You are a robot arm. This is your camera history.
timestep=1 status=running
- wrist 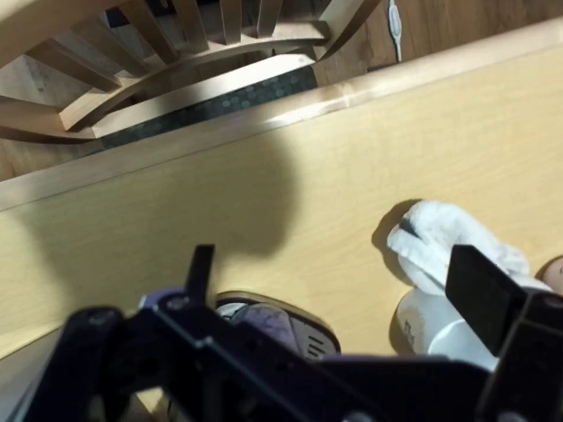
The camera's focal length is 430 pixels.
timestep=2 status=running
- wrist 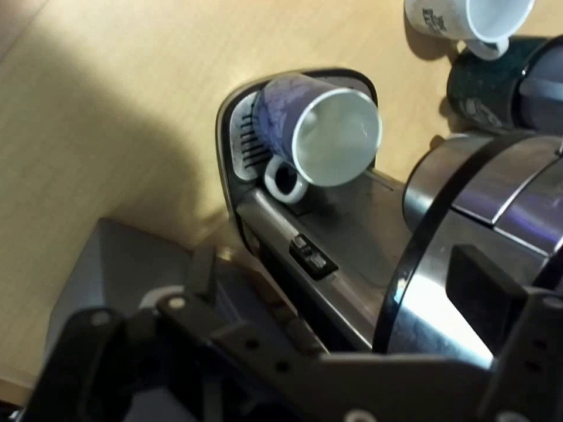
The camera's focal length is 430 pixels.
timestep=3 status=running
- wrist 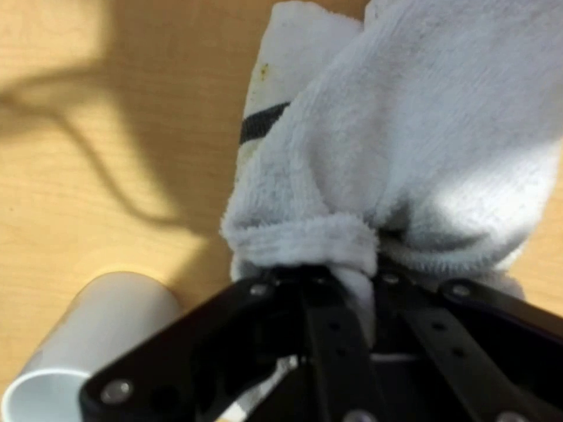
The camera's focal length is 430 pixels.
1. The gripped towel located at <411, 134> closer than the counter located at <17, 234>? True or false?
true
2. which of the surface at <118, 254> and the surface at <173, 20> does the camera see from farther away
surface at <118, 254>
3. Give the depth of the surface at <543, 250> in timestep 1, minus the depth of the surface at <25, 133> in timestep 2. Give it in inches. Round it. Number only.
7
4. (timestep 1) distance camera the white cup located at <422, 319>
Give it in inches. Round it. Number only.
18
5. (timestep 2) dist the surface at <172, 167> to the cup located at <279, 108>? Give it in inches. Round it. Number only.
5
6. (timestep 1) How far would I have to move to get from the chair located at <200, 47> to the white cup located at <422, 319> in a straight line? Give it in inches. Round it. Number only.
18
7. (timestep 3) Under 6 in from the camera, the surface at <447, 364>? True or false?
true
